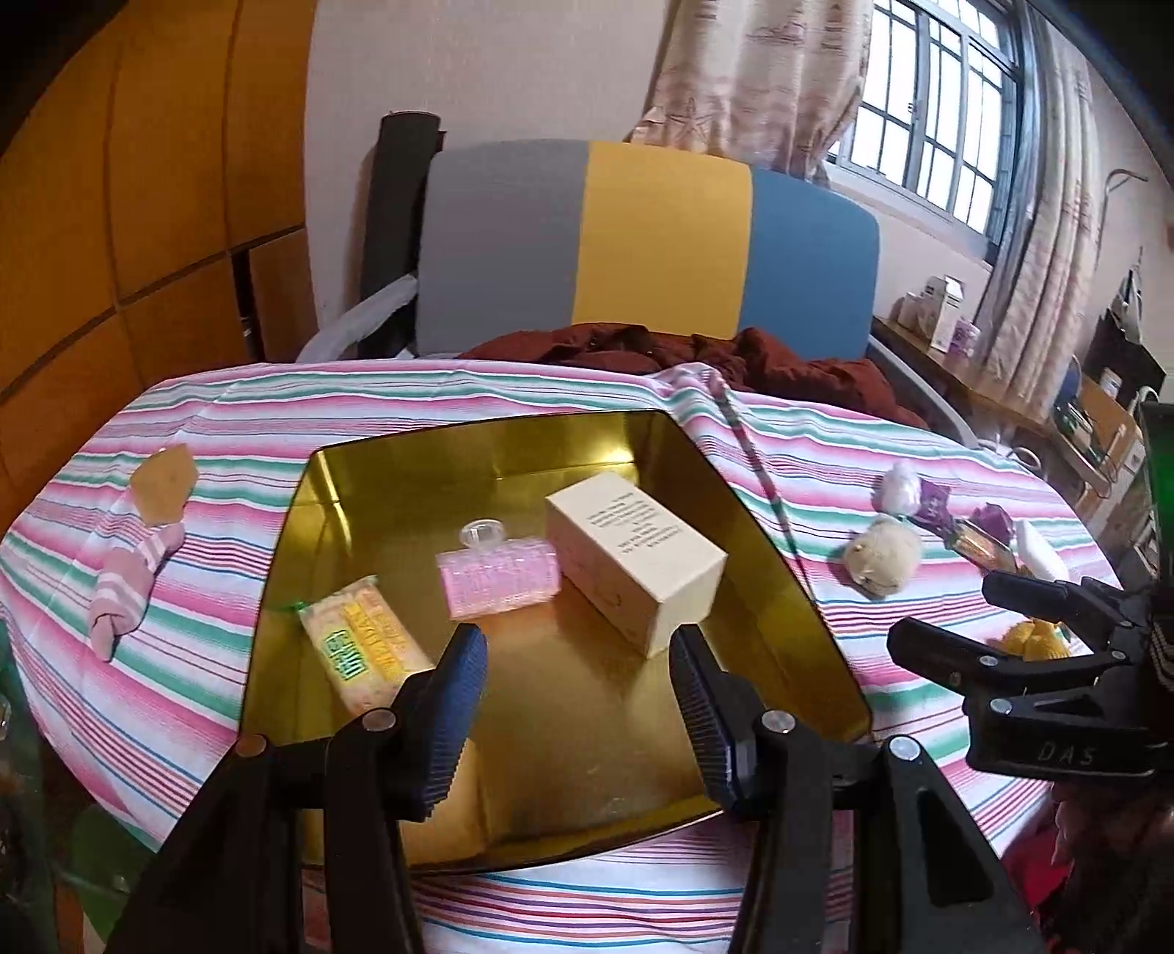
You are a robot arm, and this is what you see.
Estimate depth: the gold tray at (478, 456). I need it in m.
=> Roughly 0.332 metres.
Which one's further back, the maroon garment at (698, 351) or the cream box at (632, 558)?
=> The maroon garment.
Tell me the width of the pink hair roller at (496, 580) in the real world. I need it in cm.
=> Roughly 6.3 centimetres.
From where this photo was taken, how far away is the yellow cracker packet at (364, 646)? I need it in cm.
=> Roughly 20.4 centimetres.
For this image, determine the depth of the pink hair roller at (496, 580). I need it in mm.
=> Roughly 235 millimetres.
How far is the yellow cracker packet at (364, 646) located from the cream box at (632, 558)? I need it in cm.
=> Roughly 14.4 centimetres.
